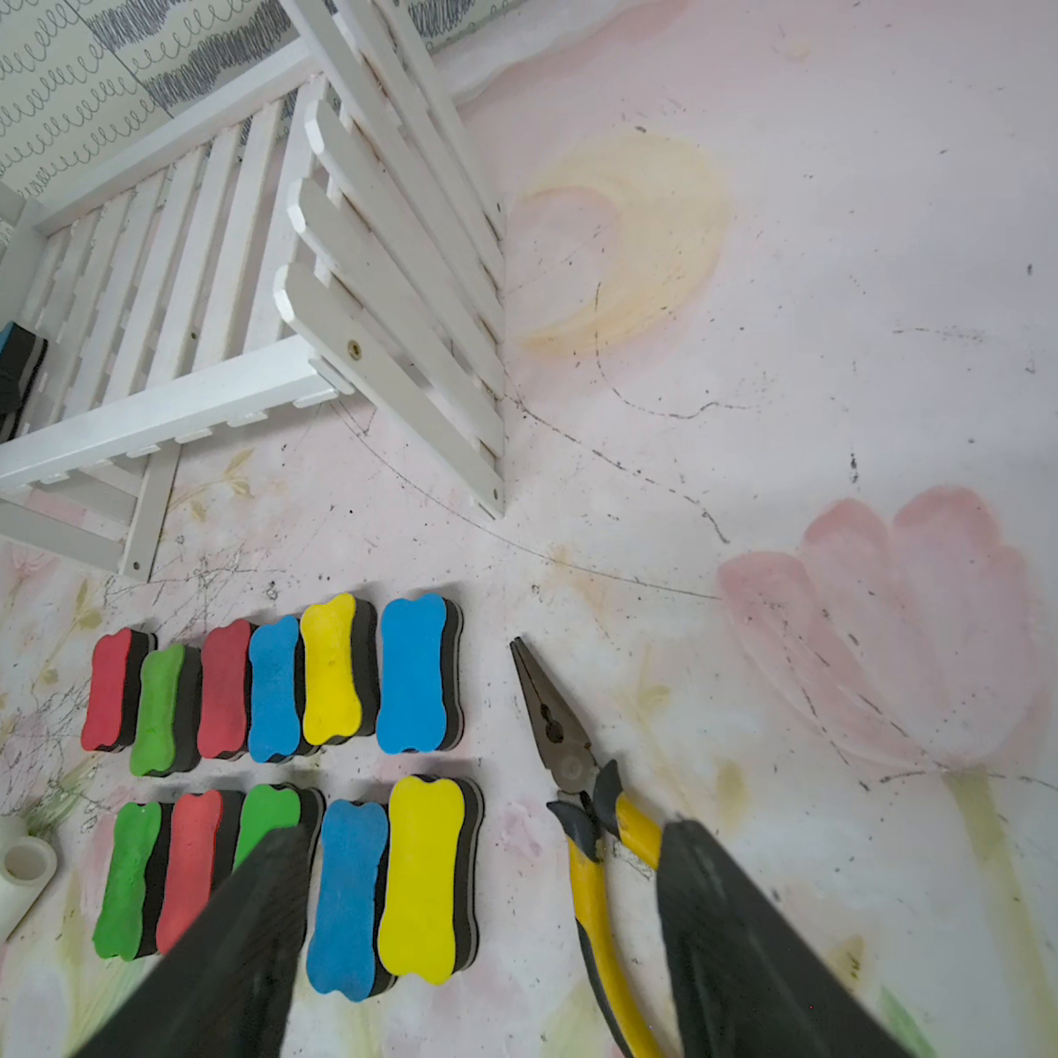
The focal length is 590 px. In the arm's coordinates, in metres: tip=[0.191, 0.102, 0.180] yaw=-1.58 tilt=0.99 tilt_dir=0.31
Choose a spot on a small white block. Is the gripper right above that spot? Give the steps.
Small white block: pixel (0, 878)
Where the gripper would land: (667, 841)
Offset right in the picture ≈ -0.383 m
Offset up in the picture ≈ -0.026 m
Picture right, in the arm's axes = (cos(yaw), sin(yaw)) = (cos(-1.58), sin(-1.58)) = (-0.009, -1.000)
Picture up, in the arm's axes = (-sin(yaw), cos(yaw)) = (1.000, -0.009)
Move = offset right × picture right + offset up × picture up = -0.383 × (-0.009, -1.000) + (-0.026) × (1.000, -0.009) = (-0.023, 0.383) m
Goal = tip + move = (0.191, 0.102) + (-0.023, 0.383) = (0.168, 0.485) m
Distance to move = √((-0.023)² + 0.383²) = 0.384 m
Lined up (within 0.02 m)? 0.384 ≥ 0.02, so no
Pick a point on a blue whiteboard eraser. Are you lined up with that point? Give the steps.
Blue whiteboard eraser: pixel (3, 353)
Where the gripper would land: (667, 841)
Offset right in the picture ≈ -0.289 m
Offset up in the picture ≈ 0.211 m
Picture right, in the arm's axes = (cos(yaw), sin(yaw)) = (cos(-1.58), sin(-1.58)) = (-0.009, -1.000)
Picture up, in the arm's axes = (-sin(yaw), cos(yaw)) = (1.000, -0.009)
Move = offset right × picture right + offset up × picture up = -0.289 × (-0.009, -1.000) + 0.211 × (1.000, -0.009) = (0.214, 0.287) m
Goal = tip + move = (0.191, 0.102) + (0.214, 0.287) = (0.405, 0.389) m
Distance to move = √(0.214² + 0.287²) = 0.358 m
Lined up (within 0.02 m)? 0.358 ≥ 0.02, so no
